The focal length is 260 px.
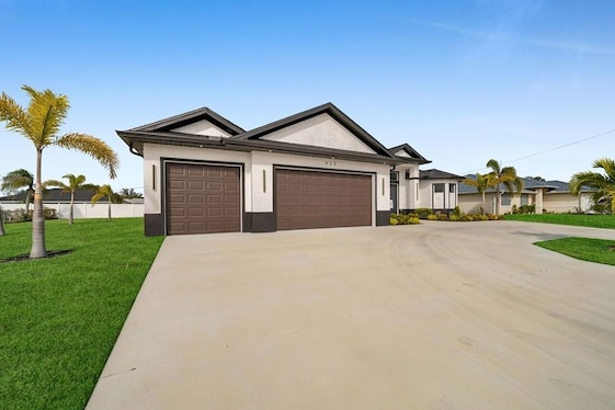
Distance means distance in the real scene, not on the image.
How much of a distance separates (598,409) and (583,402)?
0.08 metres

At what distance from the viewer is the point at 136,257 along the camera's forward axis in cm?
664

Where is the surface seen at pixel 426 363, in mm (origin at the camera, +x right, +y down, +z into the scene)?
(1160, 1537, 2476)

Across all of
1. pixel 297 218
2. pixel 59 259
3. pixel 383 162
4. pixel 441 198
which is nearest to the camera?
pixel 59 259

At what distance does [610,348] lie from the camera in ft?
9.21

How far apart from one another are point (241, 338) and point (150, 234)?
8.86 metres

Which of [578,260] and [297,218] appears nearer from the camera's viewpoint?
[578,260]

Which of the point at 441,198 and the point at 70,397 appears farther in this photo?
the point at 441,198

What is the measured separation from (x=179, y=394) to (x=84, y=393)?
2.44ft

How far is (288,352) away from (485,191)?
2694 centimetres

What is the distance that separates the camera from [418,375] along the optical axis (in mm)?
2288

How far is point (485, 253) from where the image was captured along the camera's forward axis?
740cm

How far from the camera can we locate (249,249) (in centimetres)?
771

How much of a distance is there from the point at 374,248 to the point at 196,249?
5356 millimetres

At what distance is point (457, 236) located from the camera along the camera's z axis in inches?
424

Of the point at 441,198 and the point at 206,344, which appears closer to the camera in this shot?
the point at 206,344

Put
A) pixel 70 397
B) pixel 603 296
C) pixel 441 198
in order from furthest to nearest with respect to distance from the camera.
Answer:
pixel 441 198, pixel 603 296, pixel 70 397

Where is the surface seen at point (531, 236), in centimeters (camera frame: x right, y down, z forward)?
(969, 136, 1104)

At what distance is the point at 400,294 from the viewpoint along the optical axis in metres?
4.29

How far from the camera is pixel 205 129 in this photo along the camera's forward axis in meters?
13.3

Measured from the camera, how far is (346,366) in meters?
2.43

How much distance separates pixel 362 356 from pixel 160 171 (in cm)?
1031

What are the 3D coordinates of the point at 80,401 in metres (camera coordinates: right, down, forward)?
(-1.72, 1.50, 1.99)
